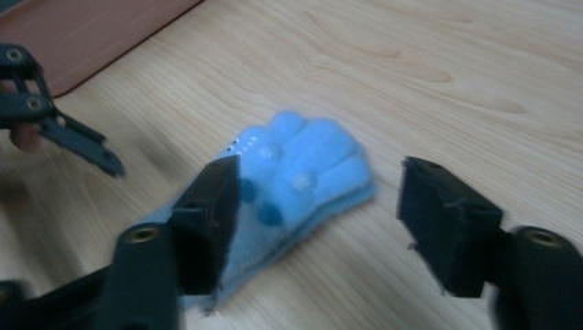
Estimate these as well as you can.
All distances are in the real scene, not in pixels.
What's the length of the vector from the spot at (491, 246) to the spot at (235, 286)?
Approximately 126 millimeters.
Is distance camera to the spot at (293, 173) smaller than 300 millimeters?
Yes.
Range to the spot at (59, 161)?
Approximately 226 millimeters.
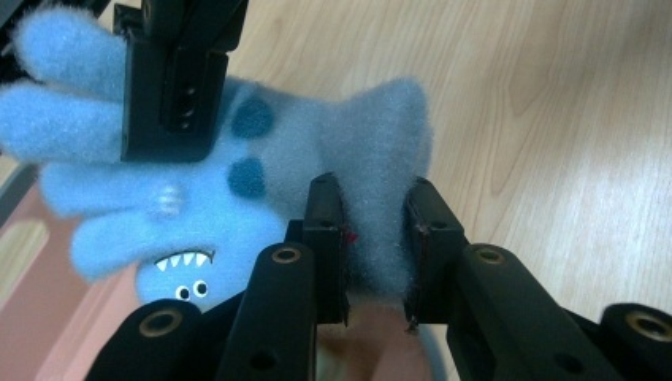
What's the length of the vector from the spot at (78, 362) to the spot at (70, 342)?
Approximately 18 millimeters.
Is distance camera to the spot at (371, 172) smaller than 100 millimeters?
Yes.
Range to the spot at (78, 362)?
Approximately 244 millimeters.
